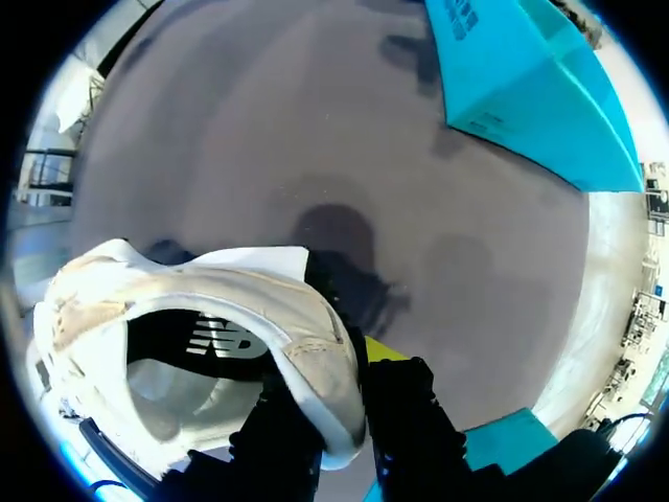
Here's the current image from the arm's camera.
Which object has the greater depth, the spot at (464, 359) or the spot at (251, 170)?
spot at (464, 359)
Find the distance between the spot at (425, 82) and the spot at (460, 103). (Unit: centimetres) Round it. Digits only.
5
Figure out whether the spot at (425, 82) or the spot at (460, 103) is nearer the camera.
spot at (460, 103)
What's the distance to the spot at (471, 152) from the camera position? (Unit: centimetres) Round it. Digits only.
18
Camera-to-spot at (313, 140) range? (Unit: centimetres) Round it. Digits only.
17
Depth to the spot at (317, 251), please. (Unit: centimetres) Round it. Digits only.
18
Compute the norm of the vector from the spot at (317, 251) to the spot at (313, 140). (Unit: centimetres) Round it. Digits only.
10
